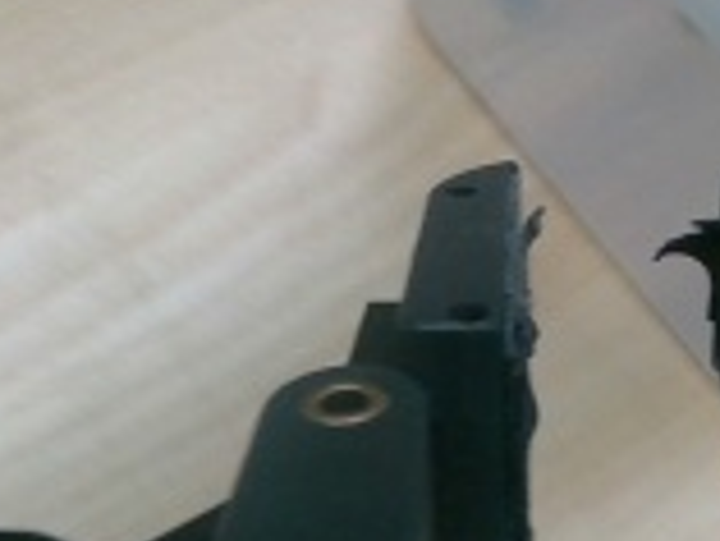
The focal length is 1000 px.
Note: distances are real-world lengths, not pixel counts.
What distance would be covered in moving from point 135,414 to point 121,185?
0.05 m

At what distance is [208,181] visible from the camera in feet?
0.80

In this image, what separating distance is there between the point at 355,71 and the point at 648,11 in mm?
98

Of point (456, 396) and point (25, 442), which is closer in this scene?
point (456, 396)

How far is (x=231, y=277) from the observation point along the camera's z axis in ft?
0.77

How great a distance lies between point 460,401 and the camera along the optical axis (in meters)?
0.08

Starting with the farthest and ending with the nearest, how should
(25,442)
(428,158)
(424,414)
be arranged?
(428,158)
(25,442)
(424,414)

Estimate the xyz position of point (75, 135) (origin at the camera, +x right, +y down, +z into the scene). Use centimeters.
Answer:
(-6.4, -3.2, 24.8)

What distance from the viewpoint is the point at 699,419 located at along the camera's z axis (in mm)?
224

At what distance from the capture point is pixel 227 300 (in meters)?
0.23

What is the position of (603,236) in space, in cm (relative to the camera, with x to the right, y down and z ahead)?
(6.0, -0.8, 23.9)

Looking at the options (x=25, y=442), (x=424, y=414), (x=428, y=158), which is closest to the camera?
(x=424, y=414)

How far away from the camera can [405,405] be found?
76 millimetres

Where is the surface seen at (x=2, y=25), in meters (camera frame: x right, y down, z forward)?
(-0.084, -0.059, 0.259)

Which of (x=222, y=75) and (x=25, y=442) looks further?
(x=222, y=75)

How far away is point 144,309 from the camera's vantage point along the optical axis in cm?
23.2

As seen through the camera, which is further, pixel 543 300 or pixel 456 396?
pixel 543 300

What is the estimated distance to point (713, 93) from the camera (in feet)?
0.56

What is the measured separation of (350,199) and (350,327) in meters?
0.03

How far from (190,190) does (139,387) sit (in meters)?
0.05

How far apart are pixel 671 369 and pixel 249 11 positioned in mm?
139

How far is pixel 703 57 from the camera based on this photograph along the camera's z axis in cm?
16.9

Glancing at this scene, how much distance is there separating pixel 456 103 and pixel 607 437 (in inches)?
3.66
